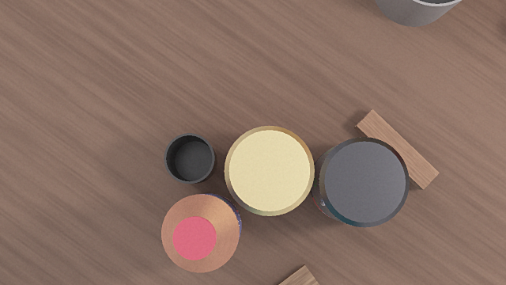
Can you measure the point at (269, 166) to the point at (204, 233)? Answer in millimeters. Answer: 106 mm
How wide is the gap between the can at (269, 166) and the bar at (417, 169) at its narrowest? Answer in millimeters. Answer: 58 mm
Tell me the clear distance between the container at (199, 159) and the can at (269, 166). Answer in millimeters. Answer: 11 mm
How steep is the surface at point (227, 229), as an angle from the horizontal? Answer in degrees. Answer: 66 degrees
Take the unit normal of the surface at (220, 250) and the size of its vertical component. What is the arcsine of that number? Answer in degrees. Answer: 24 degrees
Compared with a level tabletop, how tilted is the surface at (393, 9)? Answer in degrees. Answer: 88 degrees
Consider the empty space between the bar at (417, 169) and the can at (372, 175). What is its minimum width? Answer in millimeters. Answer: 6 mm
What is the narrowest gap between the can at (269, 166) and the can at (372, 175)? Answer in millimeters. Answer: 4 mm
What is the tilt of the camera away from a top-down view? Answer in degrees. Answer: 4 degrees
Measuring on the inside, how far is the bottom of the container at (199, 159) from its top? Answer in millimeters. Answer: 64 mm
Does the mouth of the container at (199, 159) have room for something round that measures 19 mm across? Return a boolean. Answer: True
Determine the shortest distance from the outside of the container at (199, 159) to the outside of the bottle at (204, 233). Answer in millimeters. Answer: 10 mm
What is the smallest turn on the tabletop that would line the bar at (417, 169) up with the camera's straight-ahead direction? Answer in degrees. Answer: 46 degrees
